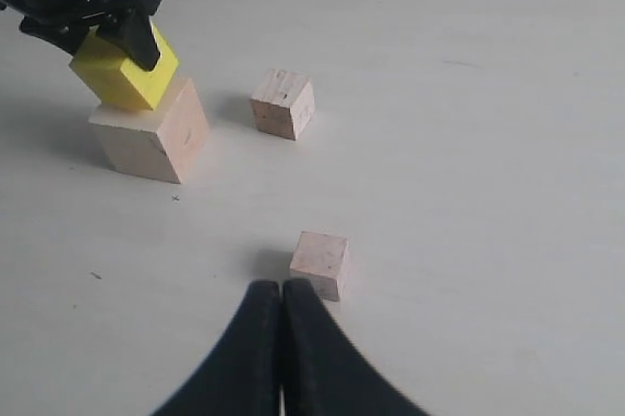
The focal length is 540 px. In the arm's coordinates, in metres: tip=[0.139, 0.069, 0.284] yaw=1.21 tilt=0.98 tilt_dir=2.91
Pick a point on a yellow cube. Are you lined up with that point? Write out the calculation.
Yellow cube: at (99, 63)
Going straight down, the gripper lands: below the image
Error right in the image ≈ -0.182 m
Error up in the image ≈ 0.297 m
Image right, in the arm's axes = (cos(yaw), sin(yaw)) = (cos(1.21), sin(1.21)) = (0.353, 0.936)
Image up, in the arm's axes = (-sin(yaw), cos(yaw)) = (-0.936, 0.353)
Move = error right * image right + error up * image up = -0.182 * (0.353, 0.936) + 0.297 * (-0.936, 0.353) = (-0.342, -0.066) m
New position = tip + move = (0.139, 0.069) + (-0.342, -0.066) = (-0.203, 0.003) m
Length of the move = sqrt((-0.342)^2 + (-0.066)^2) = 0.348 m
Lined up (within 0.02 m)? 0.348 >= 0.02, so no
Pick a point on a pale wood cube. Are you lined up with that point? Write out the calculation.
Pale wood cube: at (284, 98)
Going straight down, the gripper lands: below the image
Error right in the image ≈ -0.039 m
Error up in the image ≈ 0.332 m
Image right, in the arm's axes = (cos(yaw), sin(yaw)) = (cos(1.21), sin(1.21)) = (0.353, 0.936)
Image up, in the arm's axes = (-sin(yaw), cos(yaw)) = (-0.936, 0.353)
Move = error right * image right + error up * image up = -0.039 * (0.353, 0.936) + 0.332 * (-0.936, 0.353) = (-0.325, 0.081) m
New position = tip + move = (0.139, 0.069) + (-0.325, 0.081) = (-0.186, 0.150) m
Length of the move = sqrt((-0.325)^2 + 0.081^2) = 0.335 m
Lined up (within 0.02 m)? 0.335 >= 0.02, so no
